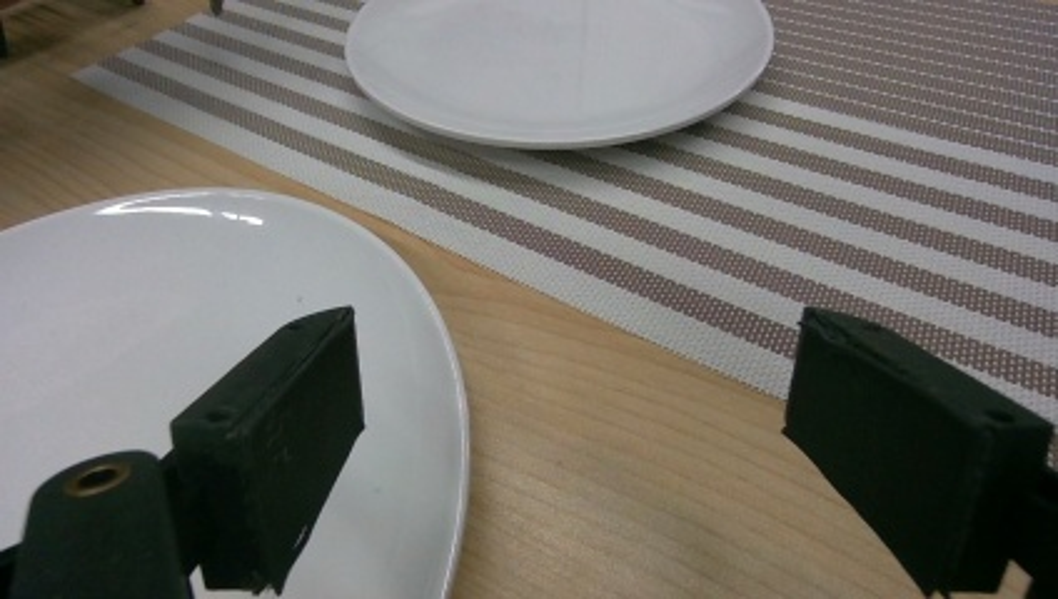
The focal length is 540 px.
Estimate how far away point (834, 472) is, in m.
0.09
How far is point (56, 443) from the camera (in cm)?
14.9
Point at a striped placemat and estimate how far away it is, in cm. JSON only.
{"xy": [854, 198], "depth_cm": 20.2}
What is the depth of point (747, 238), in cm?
19.1
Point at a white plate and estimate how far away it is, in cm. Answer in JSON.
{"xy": [520, 73], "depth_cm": 26.0}
